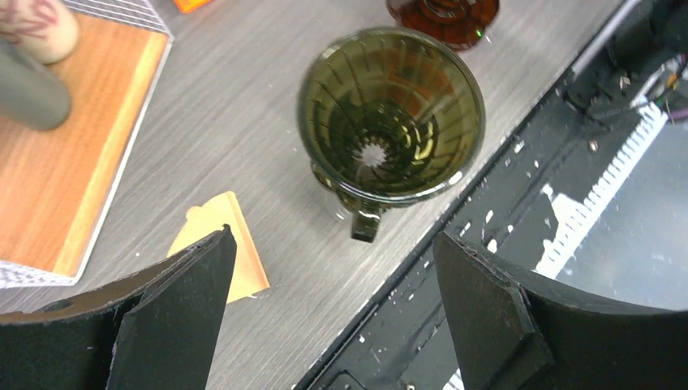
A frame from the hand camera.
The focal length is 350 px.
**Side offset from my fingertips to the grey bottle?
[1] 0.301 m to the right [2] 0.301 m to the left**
[2]

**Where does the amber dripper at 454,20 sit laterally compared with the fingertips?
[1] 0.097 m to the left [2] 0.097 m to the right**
[2]

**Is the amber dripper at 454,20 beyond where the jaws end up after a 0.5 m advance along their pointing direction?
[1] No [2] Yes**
[1]

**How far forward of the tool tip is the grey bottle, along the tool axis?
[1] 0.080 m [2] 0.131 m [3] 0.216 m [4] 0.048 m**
[3]

